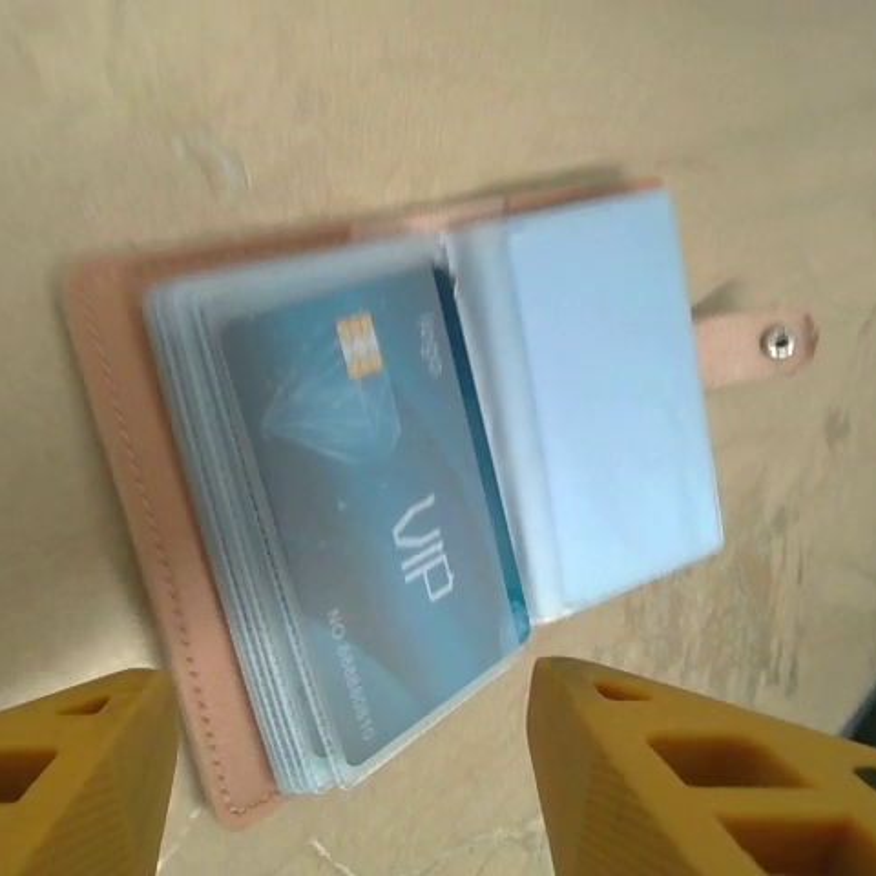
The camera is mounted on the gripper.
Need to align with the card holder at column 110, row 287: what's my horizontal and vertical correction?

Left by 0.040 meters and up by 0.042 meters.

Along the tool's pointing axis, how far past the tip is the blue card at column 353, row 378?

0.055 meters.

What's the forward offset of the card holder at column 110, row 287 from the fingertips along the tool axis?

0.048 meters.

To point the jaws dead-on at the blue card, how much should they move horizontally and vertically in the gripper's frame?

Right by 0.001 meters and up by 0.023 meters.

